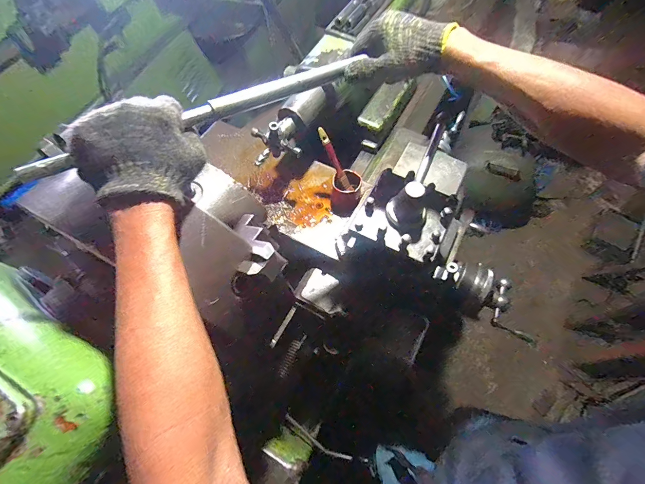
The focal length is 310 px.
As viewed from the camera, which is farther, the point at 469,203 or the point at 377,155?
the point at 469,203

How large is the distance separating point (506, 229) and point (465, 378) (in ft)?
2.515

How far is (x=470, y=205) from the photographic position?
155.7 cm

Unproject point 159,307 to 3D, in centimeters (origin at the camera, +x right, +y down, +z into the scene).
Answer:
(-13.1, 5.3, 24.7)

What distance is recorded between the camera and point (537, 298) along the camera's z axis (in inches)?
57.87

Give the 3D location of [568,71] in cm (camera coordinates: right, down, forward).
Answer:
(25.7, -17.8, 32.2)

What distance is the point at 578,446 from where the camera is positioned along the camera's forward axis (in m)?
0.289

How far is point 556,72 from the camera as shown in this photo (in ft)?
1.077

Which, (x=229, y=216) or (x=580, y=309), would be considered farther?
(x=580, y=309)

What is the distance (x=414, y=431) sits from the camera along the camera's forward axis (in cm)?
67.7

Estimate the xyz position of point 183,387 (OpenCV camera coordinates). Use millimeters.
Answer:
(-100, 104, 220)

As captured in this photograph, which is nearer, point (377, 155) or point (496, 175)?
point (377, 155)

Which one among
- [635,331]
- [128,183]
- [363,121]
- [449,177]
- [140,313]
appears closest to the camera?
[140,313]

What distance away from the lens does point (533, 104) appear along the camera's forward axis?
34.1 cm

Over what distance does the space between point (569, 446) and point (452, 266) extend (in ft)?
0.751

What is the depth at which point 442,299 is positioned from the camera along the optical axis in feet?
2.113

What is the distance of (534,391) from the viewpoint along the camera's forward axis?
1282mm

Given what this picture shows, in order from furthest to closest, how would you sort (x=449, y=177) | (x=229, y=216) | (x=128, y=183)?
(x=449, y=177) → (x=229, y=216) → (x=128, y=183)

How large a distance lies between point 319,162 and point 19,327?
0.599 meters

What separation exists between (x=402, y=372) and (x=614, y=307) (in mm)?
1185

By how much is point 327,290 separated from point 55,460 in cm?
46.9

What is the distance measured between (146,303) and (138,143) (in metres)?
0.148

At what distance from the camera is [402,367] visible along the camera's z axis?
0.686 metres
